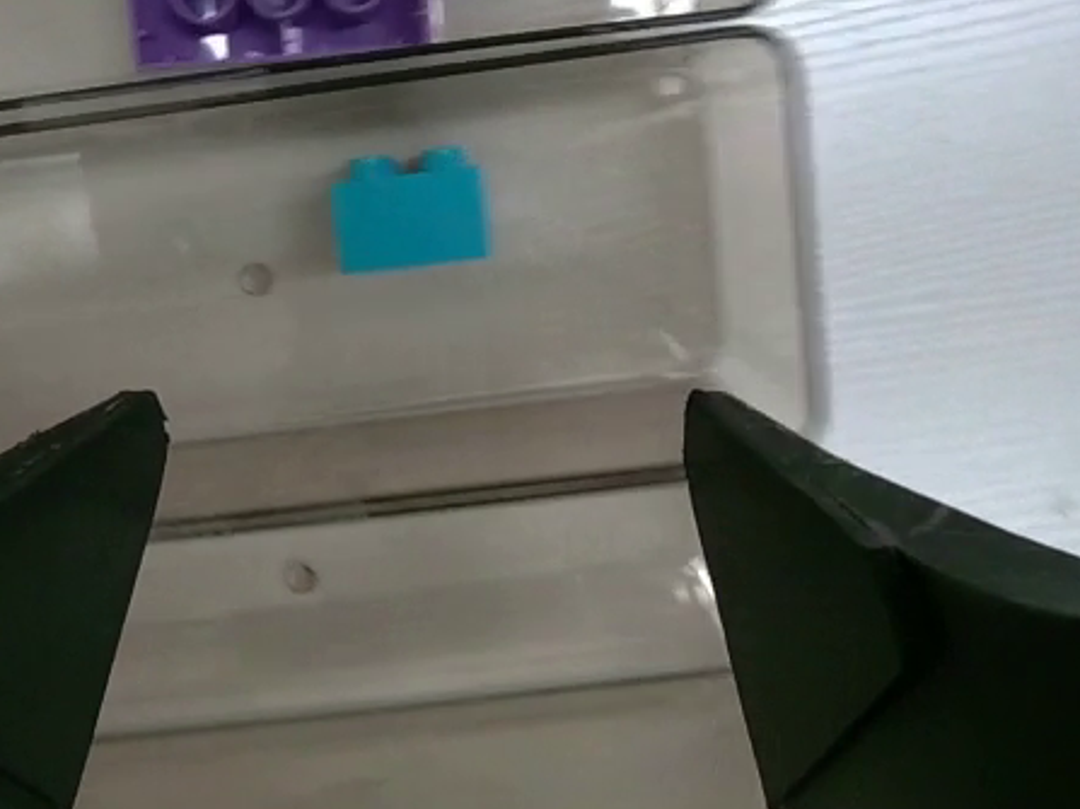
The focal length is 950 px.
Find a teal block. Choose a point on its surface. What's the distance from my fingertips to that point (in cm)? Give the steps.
Where the fingertips would meet: pixel (416, 411), depth ≈ 14.9 cm
Teal block: pixel (402, 220), depth ≈ 19.5 cm
Ahead = object depth - fingertip depth = 19.5 - 14.9 = 4.6 cm
Right of the fingertips ≈ -0.5 cm
Down from the fingertips ≈ -3.4 cm
Total distance = sqrt(ahead^2 + right^2 + down^2) = sqrt(4.6^2 + (-0.5)^2 + (-3.4)^2) = 5.7 cm
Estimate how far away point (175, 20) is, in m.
0.200
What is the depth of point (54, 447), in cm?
11.8
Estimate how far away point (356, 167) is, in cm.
19.7
